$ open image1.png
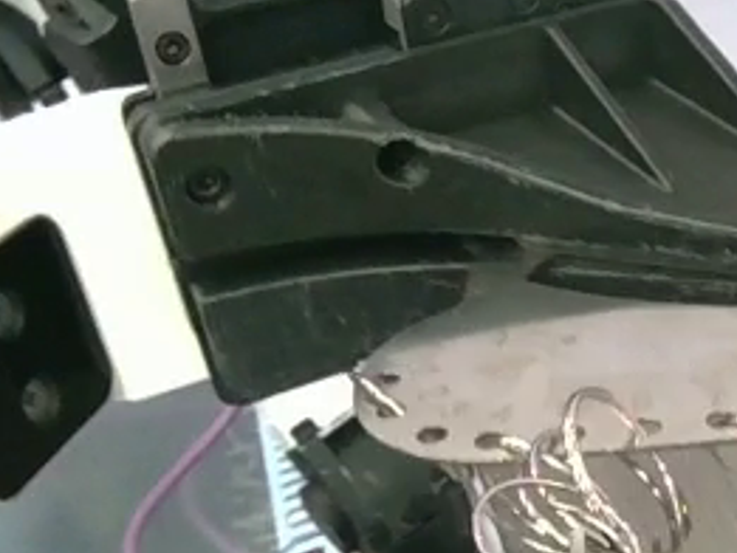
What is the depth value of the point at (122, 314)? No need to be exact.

24cm.

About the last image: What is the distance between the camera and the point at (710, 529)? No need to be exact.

65cm.

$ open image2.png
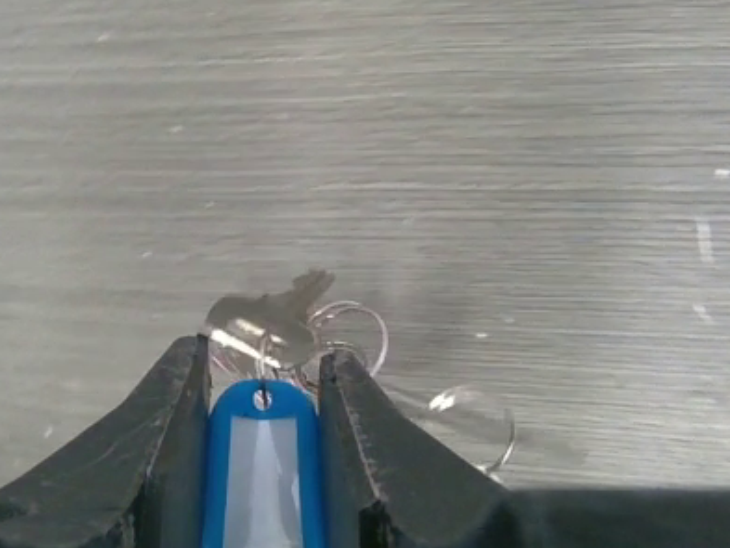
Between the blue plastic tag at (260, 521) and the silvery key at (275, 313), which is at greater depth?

The silvery key.

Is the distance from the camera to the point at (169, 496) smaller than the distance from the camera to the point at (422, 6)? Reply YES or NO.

YES.

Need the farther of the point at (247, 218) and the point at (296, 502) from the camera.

The point at (247, 218).

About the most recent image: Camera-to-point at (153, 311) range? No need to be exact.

32cm.

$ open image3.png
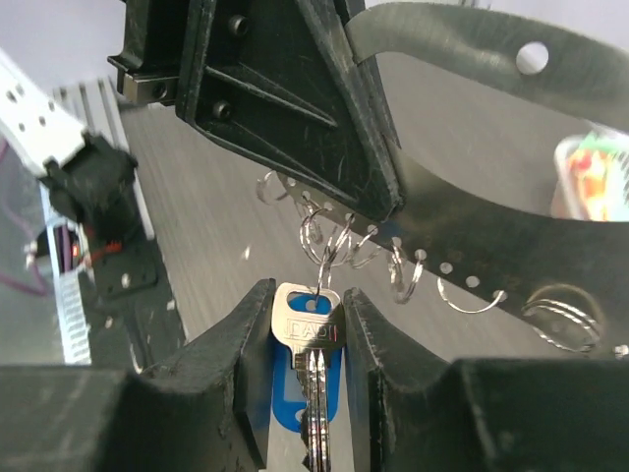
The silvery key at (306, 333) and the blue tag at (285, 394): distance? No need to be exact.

2cm.

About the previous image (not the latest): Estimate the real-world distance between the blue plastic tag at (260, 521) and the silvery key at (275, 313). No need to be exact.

19cm.

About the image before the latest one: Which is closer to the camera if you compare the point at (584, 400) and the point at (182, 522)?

The point at (182, 522).

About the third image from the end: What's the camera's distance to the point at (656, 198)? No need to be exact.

19cm.

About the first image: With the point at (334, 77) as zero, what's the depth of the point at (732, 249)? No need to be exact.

-3cm.

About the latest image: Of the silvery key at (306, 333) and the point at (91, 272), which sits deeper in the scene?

The point at (91, 272).

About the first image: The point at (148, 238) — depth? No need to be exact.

23cm.

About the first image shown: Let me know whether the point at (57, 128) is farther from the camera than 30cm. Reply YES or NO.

NO.

